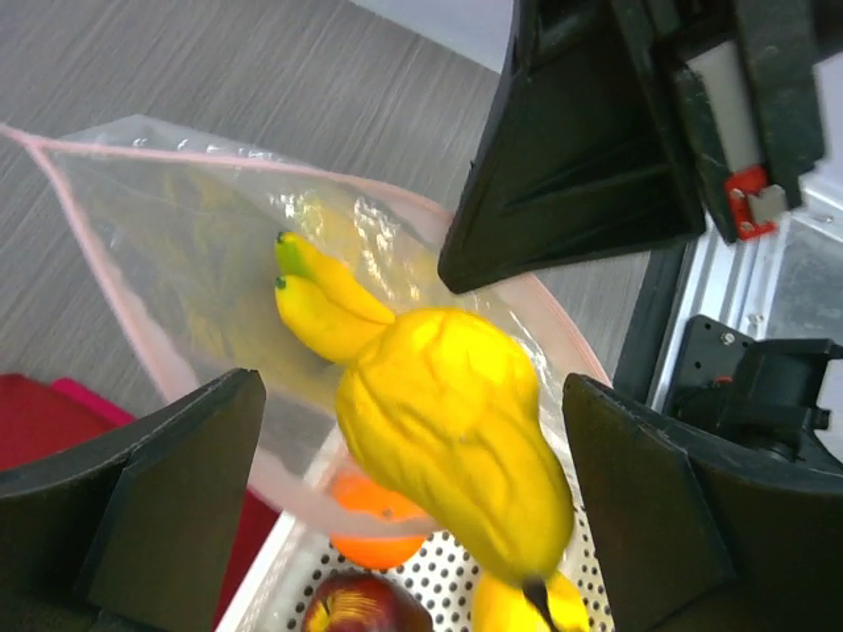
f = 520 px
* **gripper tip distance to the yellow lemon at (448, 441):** 24 millimeters.
